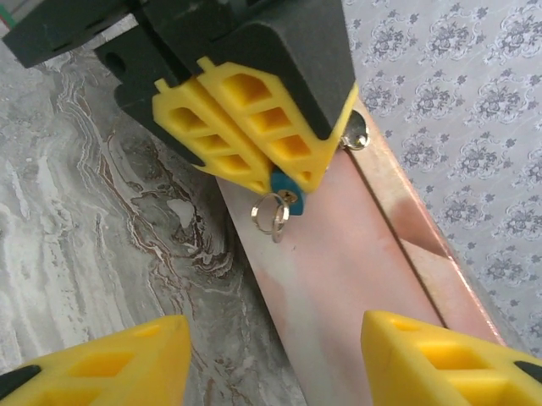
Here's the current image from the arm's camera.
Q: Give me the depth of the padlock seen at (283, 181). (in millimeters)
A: 119
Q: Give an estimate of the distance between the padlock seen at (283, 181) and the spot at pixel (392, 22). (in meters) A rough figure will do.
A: 0.51
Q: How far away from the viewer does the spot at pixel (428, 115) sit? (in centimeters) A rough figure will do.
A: 52
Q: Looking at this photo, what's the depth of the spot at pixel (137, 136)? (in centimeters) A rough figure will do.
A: 23
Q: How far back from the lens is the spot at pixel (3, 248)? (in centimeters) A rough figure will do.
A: 15
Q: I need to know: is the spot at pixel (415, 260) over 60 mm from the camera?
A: yes
